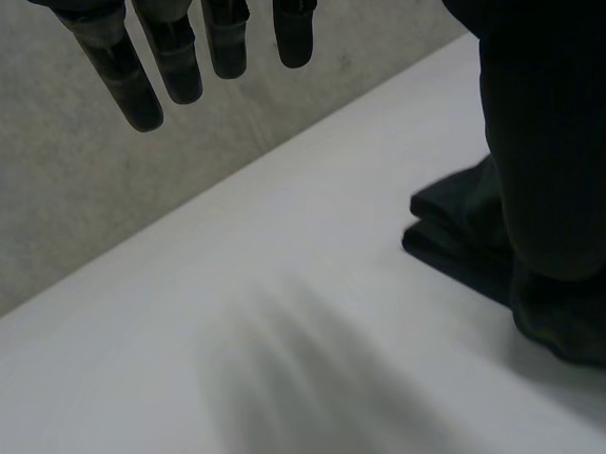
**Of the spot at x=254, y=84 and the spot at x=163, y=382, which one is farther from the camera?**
the spot at x=254, y=84

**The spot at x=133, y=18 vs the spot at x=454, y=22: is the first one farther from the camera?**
no

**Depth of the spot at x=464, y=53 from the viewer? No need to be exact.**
74 cm

